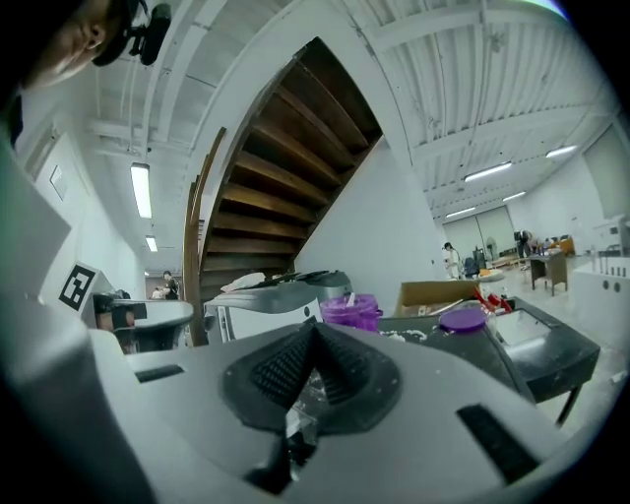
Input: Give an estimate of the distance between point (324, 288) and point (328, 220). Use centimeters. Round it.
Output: Approx. 95 cm.
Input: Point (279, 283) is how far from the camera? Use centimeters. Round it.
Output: Approx. 78 cm.
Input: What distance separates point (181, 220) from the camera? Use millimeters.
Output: Approx. 2328 mm.
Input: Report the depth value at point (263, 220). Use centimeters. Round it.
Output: Approx. 152 cm.
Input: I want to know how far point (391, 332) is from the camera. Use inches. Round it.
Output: Approx. 18 in.
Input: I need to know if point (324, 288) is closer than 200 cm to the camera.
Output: Yep.
